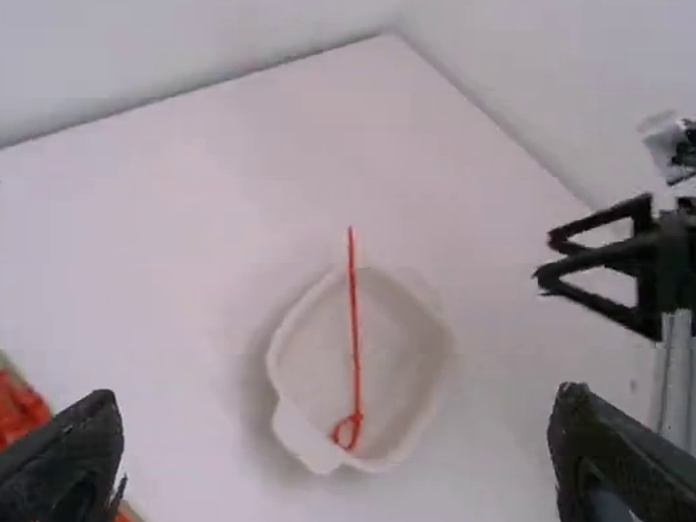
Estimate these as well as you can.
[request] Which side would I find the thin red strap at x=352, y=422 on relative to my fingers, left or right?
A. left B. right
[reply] B
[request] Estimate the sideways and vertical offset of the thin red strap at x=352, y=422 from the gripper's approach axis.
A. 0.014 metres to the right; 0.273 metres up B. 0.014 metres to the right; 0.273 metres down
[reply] B
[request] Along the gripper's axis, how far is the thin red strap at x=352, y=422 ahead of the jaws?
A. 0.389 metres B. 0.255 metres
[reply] B
